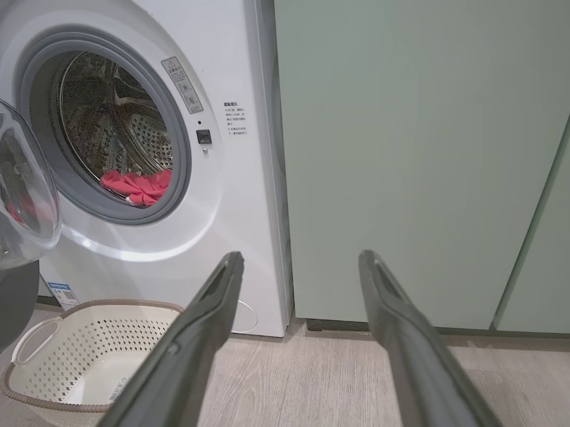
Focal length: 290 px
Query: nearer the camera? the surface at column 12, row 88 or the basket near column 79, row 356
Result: The surface at column 12, row 88
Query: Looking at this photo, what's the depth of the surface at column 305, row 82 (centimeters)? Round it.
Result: Approx. 45 centimeters
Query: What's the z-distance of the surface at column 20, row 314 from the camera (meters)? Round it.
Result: Approx. 0.44 meters
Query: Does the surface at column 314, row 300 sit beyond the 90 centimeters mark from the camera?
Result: No
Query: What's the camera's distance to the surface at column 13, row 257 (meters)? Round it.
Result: Approx. 0.43 meters
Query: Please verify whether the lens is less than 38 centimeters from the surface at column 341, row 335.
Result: No
